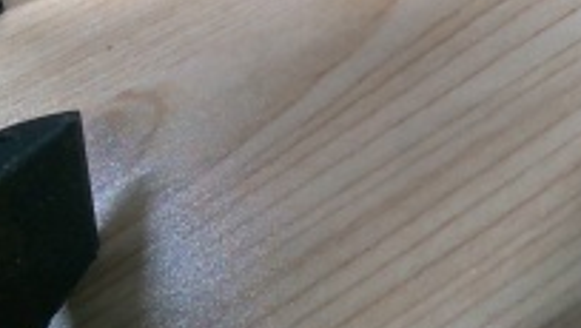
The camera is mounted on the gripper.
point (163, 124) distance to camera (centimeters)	13.5
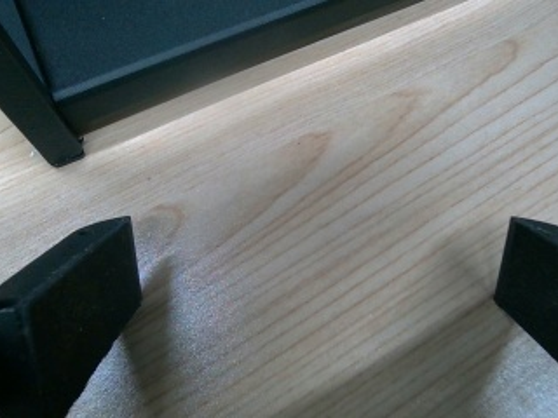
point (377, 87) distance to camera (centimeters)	16.1
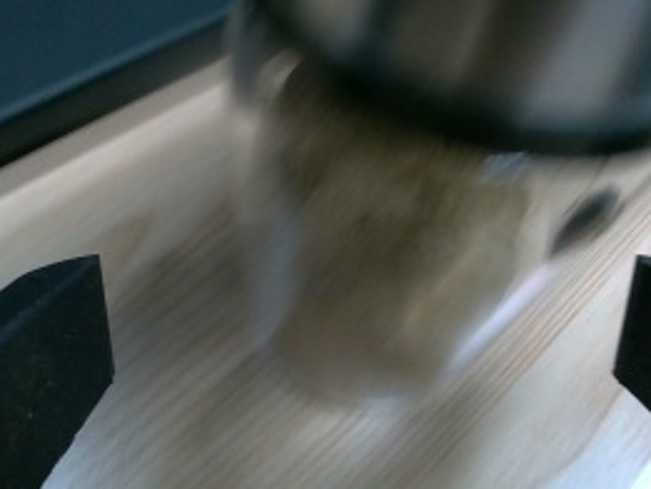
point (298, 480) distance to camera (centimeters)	12.8
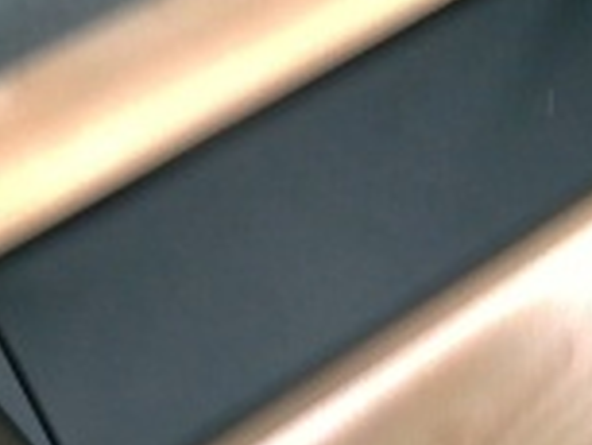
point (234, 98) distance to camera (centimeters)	40.9
